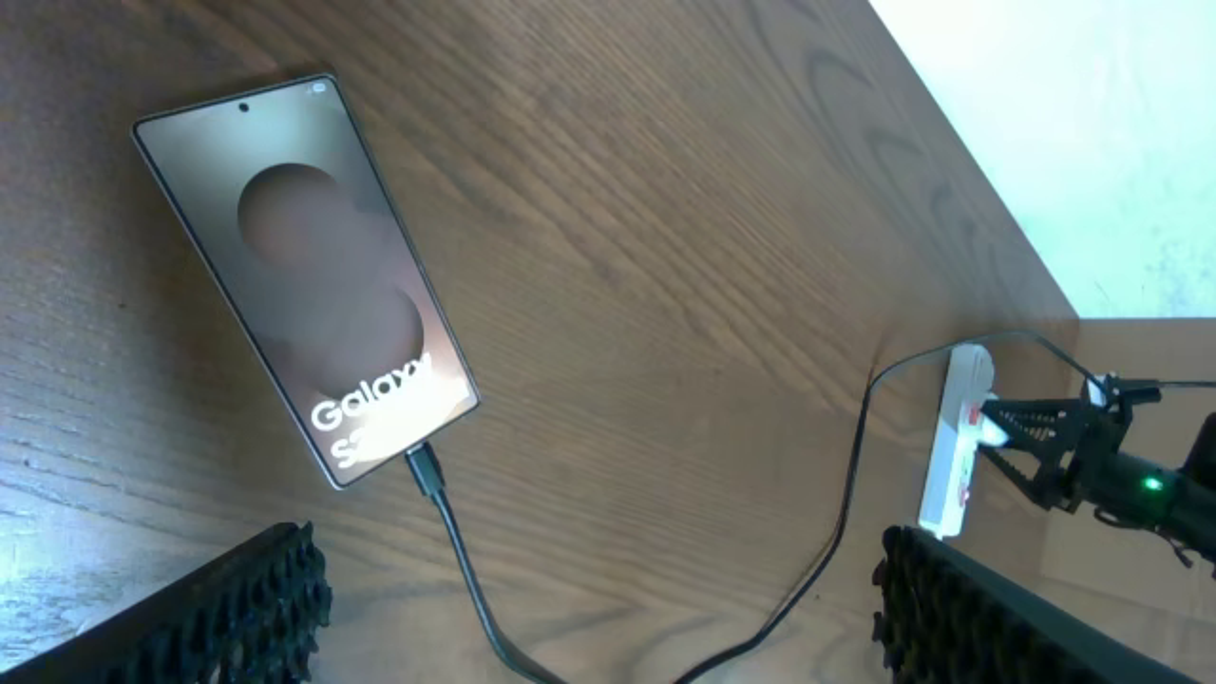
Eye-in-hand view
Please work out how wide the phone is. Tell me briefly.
Just about 76 millimetres.
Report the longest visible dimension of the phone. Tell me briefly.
Somewhere around 159 millimetres.
